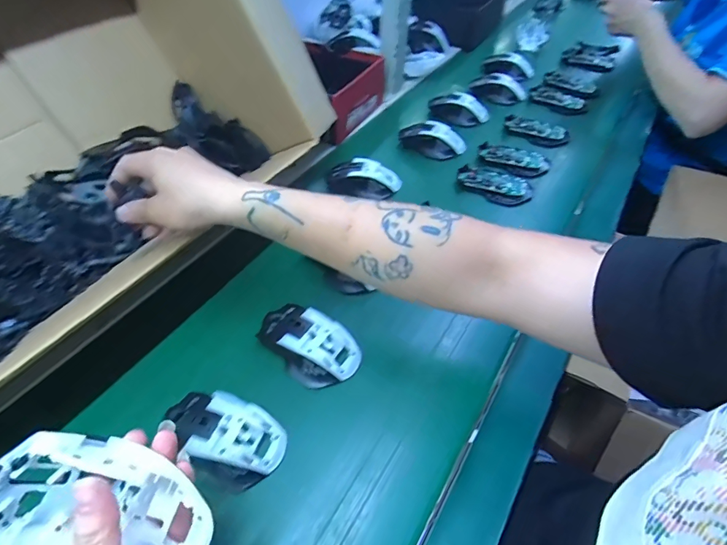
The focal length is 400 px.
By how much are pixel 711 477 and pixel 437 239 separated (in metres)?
0.206

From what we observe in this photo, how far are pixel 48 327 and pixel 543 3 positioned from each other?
1365 millimetres

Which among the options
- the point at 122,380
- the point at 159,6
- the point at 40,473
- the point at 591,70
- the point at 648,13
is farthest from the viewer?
the point at 591,70

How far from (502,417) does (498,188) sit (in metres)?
0.352

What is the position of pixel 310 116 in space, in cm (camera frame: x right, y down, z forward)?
(-8.8, -26.1, 66.2)

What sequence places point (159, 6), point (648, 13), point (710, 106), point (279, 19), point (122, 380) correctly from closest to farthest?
point (122, 380) → point (159, 6) → point (279, 19) → point (710, 106) → point (648, 13)

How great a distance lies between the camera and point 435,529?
12.91 inches

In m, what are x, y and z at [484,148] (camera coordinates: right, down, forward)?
(0.205, -0.209, 0.672)

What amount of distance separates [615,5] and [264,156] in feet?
2.482

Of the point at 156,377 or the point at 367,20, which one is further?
the point at 367,20

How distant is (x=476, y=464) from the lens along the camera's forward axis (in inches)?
14.59

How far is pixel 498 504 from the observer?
1.162 ft

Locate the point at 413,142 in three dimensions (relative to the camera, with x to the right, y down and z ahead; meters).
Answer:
(0.086, -0.221, 0.677)

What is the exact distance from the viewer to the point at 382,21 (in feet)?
2.418

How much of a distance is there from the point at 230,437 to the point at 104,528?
15.5cm

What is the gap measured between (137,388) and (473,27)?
1.144m

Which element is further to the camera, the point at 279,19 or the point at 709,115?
the point at 709,115

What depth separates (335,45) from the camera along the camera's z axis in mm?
766

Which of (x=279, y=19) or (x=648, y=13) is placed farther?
(x=648, y=13)

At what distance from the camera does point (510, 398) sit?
1.333 ft

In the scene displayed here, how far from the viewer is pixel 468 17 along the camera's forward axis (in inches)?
41.08

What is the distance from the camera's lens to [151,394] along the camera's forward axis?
42.4 centimetres

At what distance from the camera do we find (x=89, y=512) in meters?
0.196
